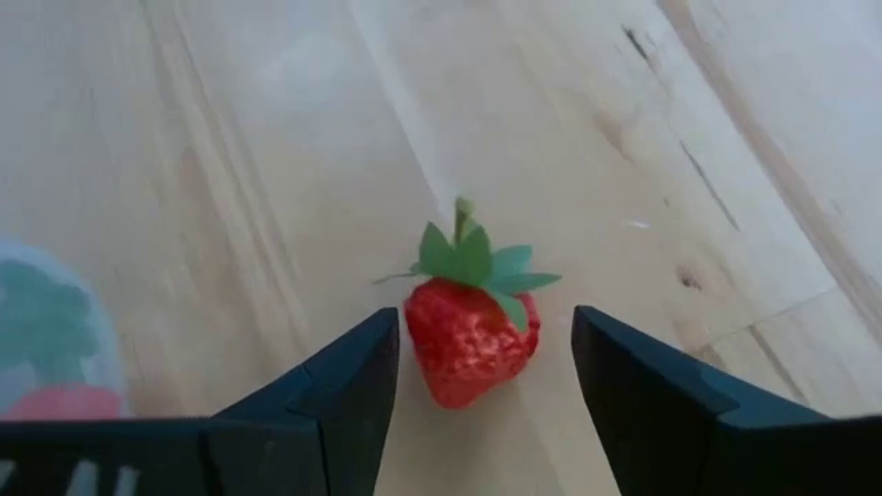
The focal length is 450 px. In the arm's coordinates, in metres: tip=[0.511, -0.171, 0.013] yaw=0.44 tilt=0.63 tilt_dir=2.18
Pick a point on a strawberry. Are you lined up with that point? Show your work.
Strawberry: at (470, 338)
Spot straight below the gripper: (490, 323)
Gap right in the picture ≈ -0.004 m
Gap up in the picture ≈ -0.005 m
Picture right, in the arm's axes = (cos(yaw), sin(yaw)) = (cos(0.44), sin(0.44)) = (0.905, 0.426)
Picture up, in the arm's axes = (-sin(yaw), cos(yaw)) = (-0.426, 0.905)
Move = gap right × picture right + gap up × picture up = -0.004 × (0.905, 0.426) + (-0.005) × (-0.426, 0.905) = (-0.001, -0.006) m
New position = tip + move = (0.511, -0.171) + (-0.001, -0.006) = (0.510, -0.177) m
Distance to move = √((-0.001)² + (-0.006)²) = 0.006 m
Lined up (within 0.02 m)? 0.006 < 0.02, so yes
